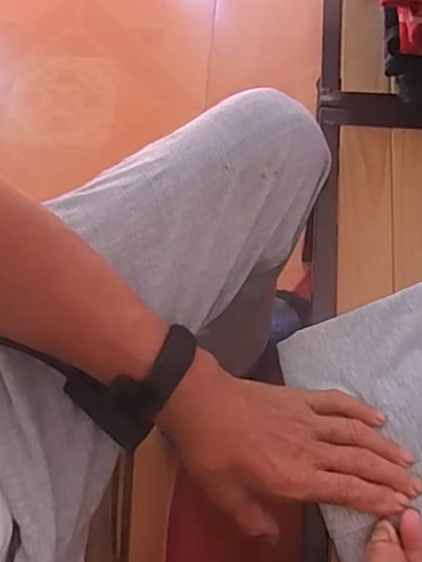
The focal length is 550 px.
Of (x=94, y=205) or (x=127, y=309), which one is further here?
(x=94, y=205)

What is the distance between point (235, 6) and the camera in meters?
1.032

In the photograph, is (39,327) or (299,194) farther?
(299,194)

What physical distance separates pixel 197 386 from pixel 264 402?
0.058m

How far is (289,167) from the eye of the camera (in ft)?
1.482

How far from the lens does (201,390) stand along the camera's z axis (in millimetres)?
390

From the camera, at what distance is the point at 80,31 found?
3.433 feet

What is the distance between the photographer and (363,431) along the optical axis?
403mm

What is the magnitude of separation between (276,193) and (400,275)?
12.8 centimetres

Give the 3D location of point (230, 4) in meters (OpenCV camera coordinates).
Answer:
(0.041, -0.526, 1.034)

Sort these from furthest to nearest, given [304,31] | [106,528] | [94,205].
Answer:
[304,31], [106,528], [94,205]

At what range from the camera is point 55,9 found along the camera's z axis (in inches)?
42.15

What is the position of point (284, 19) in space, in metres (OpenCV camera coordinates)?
(0.139, -0.482, 0.987)

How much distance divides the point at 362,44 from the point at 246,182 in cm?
22.6

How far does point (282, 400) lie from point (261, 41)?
0.785 meters

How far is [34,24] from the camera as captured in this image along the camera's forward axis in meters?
1.091

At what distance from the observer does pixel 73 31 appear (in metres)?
1.049

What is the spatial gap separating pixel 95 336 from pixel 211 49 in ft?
2.632

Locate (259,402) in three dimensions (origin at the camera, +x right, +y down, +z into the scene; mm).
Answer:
(39, 89, 413)

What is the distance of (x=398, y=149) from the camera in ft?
1.628

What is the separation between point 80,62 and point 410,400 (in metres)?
0.890

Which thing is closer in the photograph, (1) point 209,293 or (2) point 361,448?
(2) point 361,448

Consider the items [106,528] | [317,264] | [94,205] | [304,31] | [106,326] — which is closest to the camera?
[106,326]
